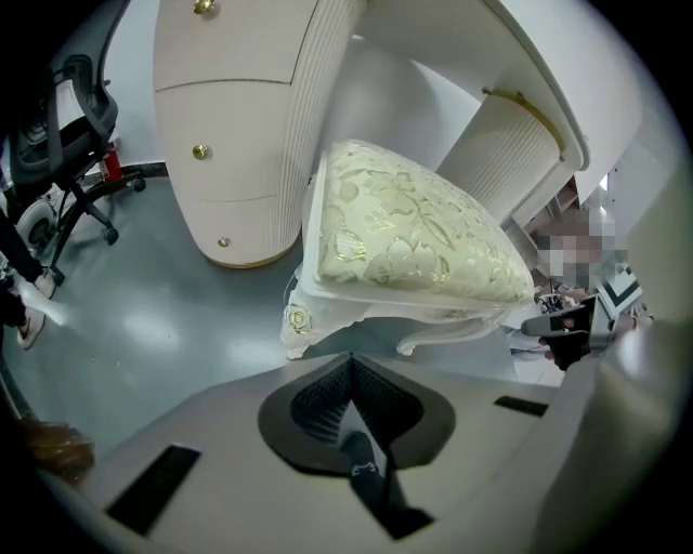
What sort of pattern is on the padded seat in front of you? A floral pattern
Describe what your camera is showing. A cream padded stool with ornate white legs stands beside a pale desk with drawers and gold knobs, with a black office chair off to the left on a grey-green floor.
Distance, the stool seen at (413, 234) to point (330, 152), in centimetres? 15.1 cm.
what is distance of the stool seen at (413, 234) to the camera
Report lengths in centimetres. 9.2 cm.
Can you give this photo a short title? Upholstered stool by a white desk
